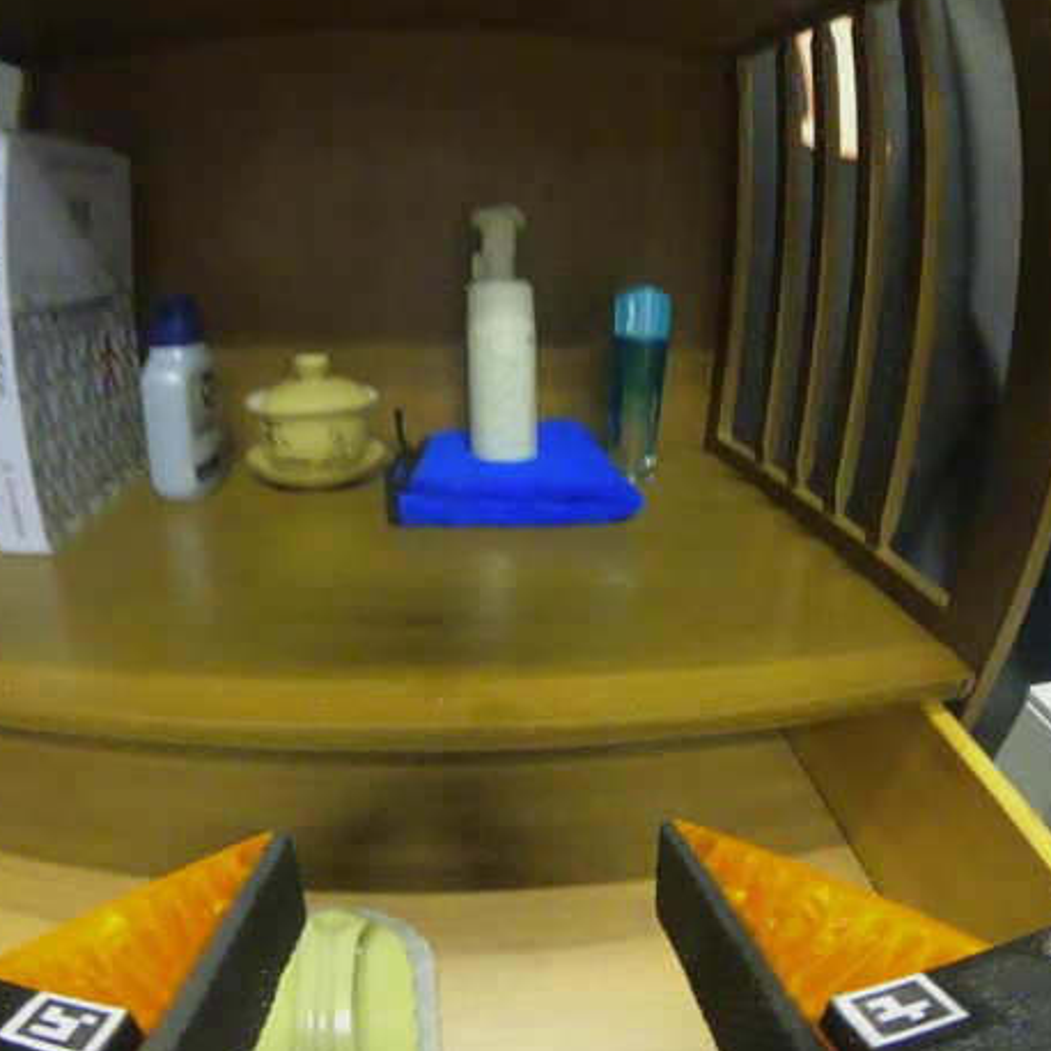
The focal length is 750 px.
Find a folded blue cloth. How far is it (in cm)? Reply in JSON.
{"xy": [515, 485], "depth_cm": 40.2}
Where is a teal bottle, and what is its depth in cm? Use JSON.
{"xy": [643, 372], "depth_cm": 44.1}
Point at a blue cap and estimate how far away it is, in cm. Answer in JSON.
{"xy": [177, 322], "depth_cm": 39.0}
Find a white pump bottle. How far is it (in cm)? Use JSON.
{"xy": [499, 340], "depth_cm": 44.3}
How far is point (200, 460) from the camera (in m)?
0.421
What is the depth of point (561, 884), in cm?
27.9
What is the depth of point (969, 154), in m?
0.802
